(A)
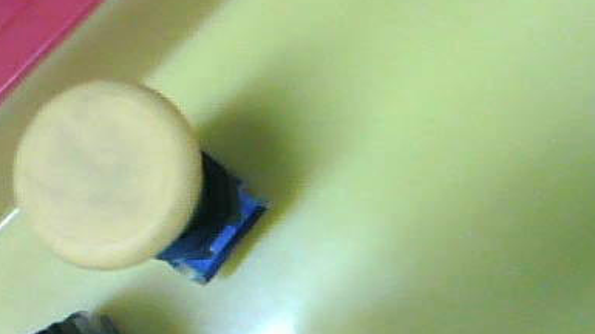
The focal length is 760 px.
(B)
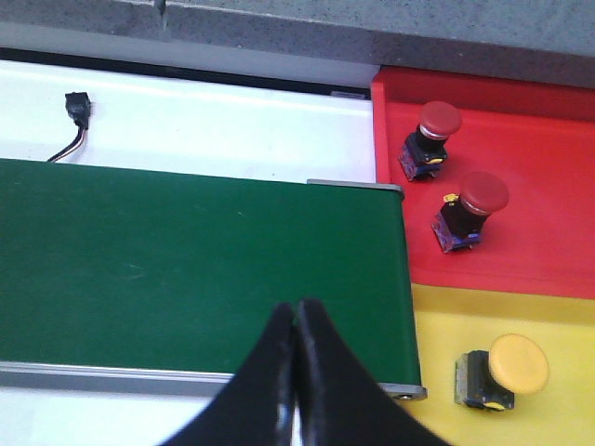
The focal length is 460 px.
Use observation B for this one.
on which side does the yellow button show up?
right
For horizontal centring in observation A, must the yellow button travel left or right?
right
